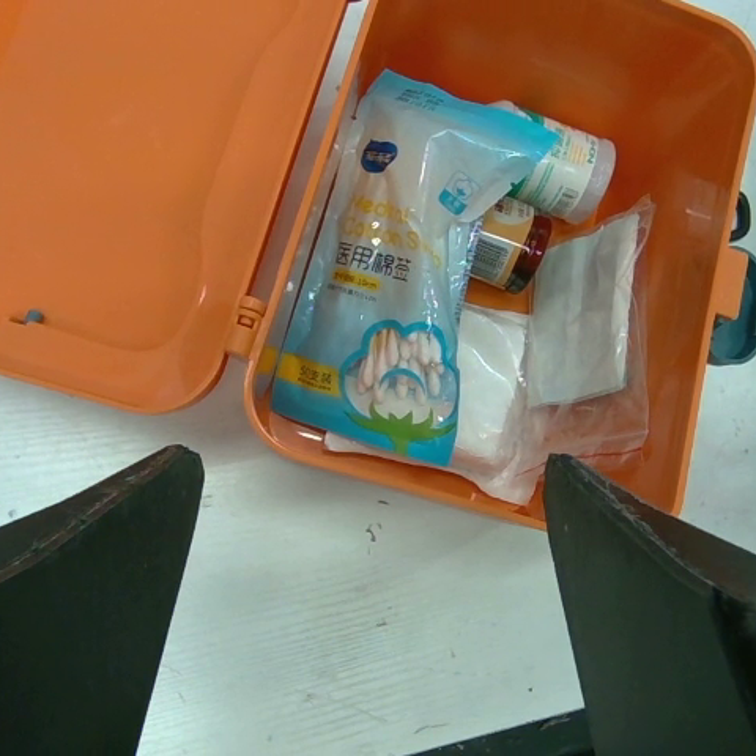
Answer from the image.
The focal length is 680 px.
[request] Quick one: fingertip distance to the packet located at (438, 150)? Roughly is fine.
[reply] 19 cm.
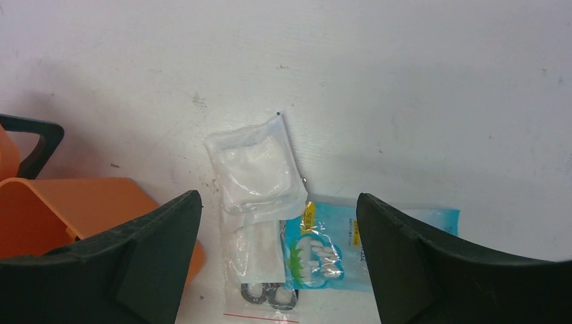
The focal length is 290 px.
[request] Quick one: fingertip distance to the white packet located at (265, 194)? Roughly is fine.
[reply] 16 cm.
